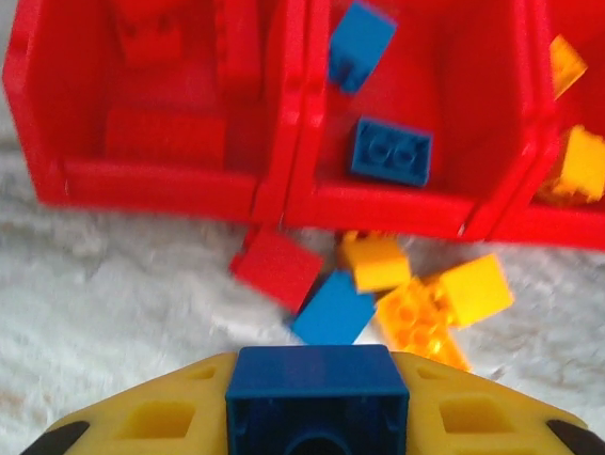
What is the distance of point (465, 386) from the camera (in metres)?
0.073

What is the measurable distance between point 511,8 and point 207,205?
0.194m

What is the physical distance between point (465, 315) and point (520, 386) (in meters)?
0.079

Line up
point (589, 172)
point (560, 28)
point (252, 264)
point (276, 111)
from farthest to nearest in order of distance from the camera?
point (560, 28) → point (589, 172) → point (252, 264) → point (276, 111)

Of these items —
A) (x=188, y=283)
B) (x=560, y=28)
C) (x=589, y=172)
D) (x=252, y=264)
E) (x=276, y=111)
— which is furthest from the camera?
(x=560, y=28)

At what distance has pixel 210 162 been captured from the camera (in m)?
0.233

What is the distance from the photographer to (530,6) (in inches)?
8.70

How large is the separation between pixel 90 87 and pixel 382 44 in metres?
0.169

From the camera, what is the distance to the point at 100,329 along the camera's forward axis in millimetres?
227

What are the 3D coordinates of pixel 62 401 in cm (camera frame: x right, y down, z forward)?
(-12.5, 9.0, 21.8)

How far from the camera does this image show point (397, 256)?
235 millimetres

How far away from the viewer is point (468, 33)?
0.854ft

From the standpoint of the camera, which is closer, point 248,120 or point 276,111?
point 276,111

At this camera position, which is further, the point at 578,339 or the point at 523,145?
the point at 578,339

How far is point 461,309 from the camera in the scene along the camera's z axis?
235mm

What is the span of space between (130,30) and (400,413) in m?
0.242

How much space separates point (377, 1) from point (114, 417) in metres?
0.296

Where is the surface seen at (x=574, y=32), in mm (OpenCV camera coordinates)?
(199, -143, 299)

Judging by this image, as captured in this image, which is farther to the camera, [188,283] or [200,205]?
[188,283]

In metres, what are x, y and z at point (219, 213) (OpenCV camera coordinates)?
(-0.042, -0.007, 0.214)

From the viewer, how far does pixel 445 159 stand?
0.906ft

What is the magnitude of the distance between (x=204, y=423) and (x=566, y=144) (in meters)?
0.289

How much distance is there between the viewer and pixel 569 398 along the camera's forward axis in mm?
273
